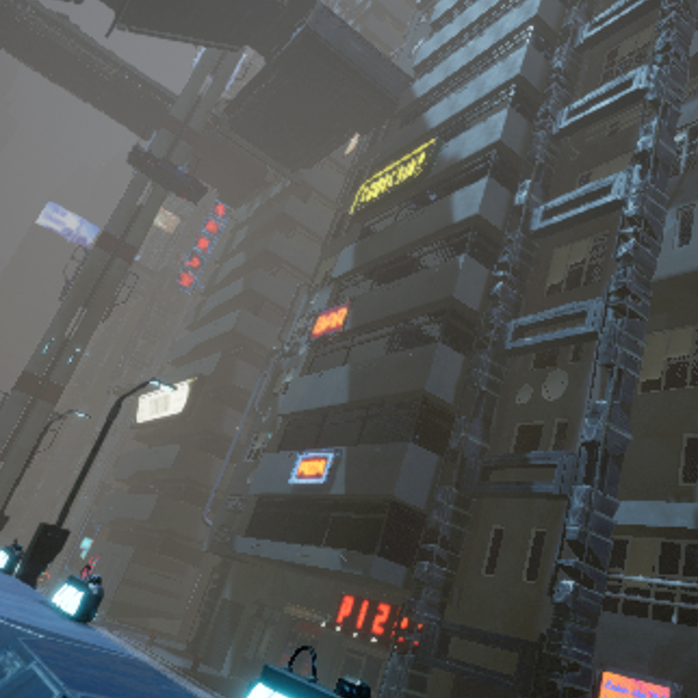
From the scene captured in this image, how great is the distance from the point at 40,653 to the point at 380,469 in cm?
1385

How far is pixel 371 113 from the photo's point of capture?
115 feet

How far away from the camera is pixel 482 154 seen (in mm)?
23002

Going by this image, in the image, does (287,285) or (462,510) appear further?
(287,285)

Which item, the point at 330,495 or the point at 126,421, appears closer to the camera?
the point at 330,495

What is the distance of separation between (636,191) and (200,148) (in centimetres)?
3793

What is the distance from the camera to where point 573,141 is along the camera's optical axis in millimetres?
23876

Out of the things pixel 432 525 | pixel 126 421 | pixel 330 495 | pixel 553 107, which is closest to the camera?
pixel 432 525

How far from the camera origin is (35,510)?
77416mm

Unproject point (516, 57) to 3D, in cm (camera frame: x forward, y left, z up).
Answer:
(2376, -602, 1039)

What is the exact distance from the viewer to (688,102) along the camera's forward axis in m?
19.7

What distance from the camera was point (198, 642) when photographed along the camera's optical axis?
30317mm

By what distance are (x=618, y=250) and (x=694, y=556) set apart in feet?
23.5

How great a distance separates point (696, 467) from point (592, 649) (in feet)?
18.5

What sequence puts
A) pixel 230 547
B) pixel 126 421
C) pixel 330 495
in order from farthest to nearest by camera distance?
pixel 126 421 > pixel 230 547 > pixel 330 495

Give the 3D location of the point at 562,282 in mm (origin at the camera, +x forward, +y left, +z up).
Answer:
(21053, -6747, 2108)

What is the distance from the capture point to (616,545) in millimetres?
16256

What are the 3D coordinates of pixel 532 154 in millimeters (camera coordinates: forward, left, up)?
(21471, -5914, 6248)

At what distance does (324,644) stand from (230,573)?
899cm

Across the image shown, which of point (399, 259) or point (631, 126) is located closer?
point (631, 126)

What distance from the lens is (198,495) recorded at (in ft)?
138

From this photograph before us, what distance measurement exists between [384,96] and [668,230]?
733 inches

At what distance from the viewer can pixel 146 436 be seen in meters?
49.2
